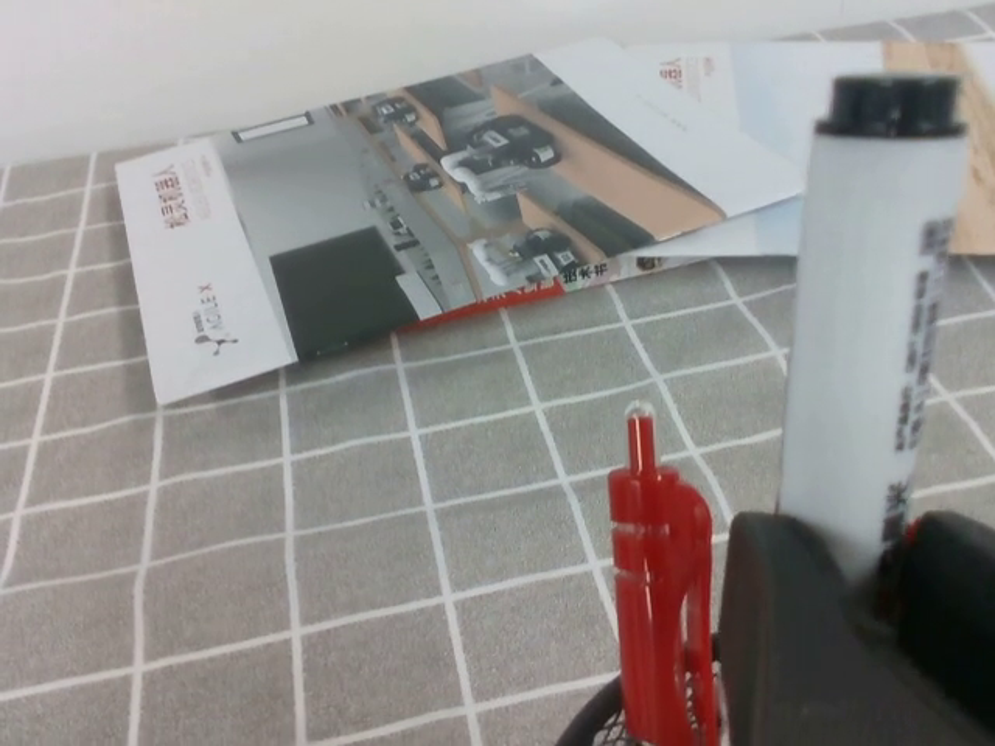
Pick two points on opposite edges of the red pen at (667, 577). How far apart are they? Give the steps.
Actual span ≈ 1.5 cm
Edges: (614, 581), (711, 575)
Span in the image = sqrt((711 - 614)^2 + (581 - 575)^2) = 97 px
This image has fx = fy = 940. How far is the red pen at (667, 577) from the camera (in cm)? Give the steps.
Depth = focal length * actual span / span in the image = 940 * 1.5 / 97 = 14.5 cm
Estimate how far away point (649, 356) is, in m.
0.373
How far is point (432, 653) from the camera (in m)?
0.284
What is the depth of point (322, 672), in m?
0.283
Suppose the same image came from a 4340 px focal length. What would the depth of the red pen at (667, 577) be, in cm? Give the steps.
Depth = focal length * actual span / span in the image = 4340 * 1.5 / 97 = 67.1 cm
